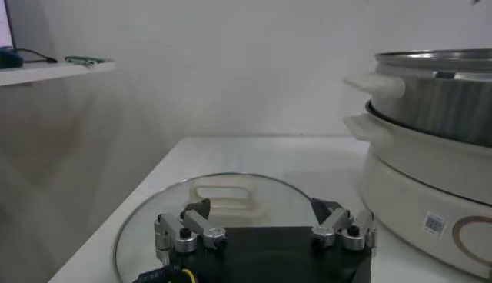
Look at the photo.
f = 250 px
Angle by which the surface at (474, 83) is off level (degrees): 86°
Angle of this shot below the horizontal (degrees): 21°
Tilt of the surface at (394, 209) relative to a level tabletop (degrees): 89°
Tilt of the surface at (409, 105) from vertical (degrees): 6°
